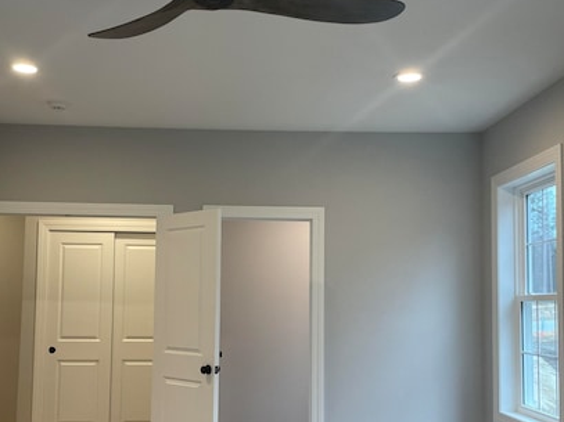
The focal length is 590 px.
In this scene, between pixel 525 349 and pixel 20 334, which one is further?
pixel 20 334

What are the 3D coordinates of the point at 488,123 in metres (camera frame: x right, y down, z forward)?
(1.48, -0.62, 4.38)

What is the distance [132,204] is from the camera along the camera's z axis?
4.33 meters

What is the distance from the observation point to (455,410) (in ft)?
14.1

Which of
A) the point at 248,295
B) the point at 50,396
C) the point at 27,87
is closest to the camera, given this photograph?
the point at 27,87

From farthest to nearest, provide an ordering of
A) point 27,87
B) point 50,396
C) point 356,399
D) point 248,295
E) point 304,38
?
point 248,295 → point 50,396 → point 356,399 → point 27,87 → point 304,38

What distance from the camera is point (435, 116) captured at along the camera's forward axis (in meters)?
4.21

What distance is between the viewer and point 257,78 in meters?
3.47

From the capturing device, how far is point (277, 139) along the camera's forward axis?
452cm

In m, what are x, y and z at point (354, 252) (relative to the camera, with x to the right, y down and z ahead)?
(0.54, 0.32, 4.44)

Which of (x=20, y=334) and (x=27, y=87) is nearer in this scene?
(x=27, y=87)

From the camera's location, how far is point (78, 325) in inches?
206

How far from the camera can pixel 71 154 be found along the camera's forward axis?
434 centimetres

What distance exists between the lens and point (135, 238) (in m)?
5.43

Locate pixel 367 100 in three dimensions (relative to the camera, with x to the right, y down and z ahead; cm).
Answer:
(54, -70, 386)

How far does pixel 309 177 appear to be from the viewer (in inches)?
177

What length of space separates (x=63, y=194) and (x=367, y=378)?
265 centimetres

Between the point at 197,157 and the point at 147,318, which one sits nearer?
the point at 197,157

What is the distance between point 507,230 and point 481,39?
1662 millimetres

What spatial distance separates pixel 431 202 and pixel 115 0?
9.23 ft

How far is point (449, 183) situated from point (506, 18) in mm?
1889

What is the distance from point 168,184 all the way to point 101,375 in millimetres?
2043

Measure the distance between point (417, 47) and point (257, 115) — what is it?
136cm
